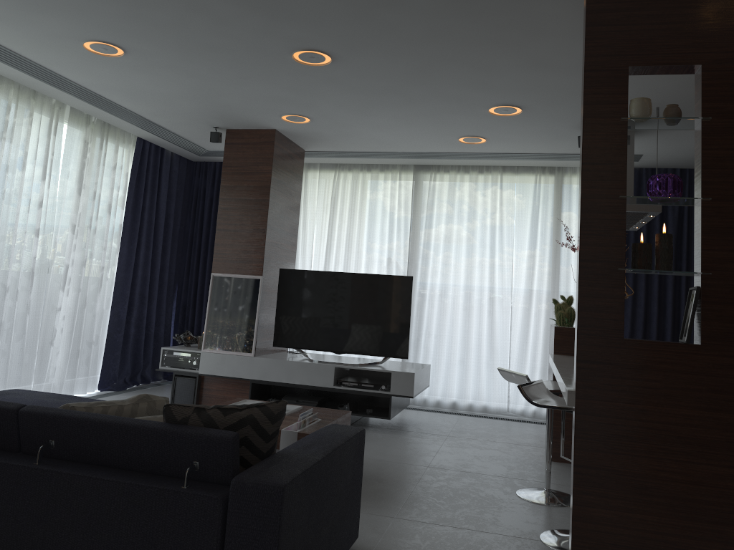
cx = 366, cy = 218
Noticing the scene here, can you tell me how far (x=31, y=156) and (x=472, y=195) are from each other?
4.16 meters

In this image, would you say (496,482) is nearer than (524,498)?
No

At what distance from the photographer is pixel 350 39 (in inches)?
145

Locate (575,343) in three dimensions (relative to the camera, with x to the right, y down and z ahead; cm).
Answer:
(85, 51, 257)

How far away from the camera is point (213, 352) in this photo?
557 centimetres

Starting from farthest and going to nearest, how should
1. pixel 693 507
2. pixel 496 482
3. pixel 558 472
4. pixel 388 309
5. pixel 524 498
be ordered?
pixel 388 309, pixel 558 472, pixel 496 482, pixel 524 498, pixel 693 507

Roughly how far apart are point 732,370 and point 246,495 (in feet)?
5.98

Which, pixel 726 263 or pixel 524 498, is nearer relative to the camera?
pixel 726 263

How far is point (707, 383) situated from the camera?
7.87 ft

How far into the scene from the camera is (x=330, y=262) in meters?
7.07

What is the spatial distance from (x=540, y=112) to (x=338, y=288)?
7.42 ft

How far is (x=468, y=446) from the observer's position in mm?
4865

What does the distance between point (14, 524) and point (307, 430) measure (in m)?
1.59

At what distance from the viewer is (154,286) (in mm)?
6859

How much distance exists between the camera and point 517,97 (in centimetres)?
446

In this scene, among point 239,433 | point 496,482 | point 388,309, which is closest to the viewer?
point 239,433

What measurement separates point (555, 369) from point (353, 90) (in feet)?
7.67

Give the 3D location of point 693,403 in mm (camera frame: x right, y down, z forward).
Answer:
(1237, 702, 2399)

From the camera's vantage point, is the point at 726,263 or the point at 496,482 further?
the point at 496,482

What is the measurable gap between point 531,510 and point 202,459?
7.00 ft

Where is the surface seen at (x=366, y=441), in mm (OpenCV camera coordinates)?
(-3, 1689, 4793)

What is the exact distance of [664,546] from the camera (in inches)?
92.7

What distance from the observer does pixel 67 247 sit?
18.3ft
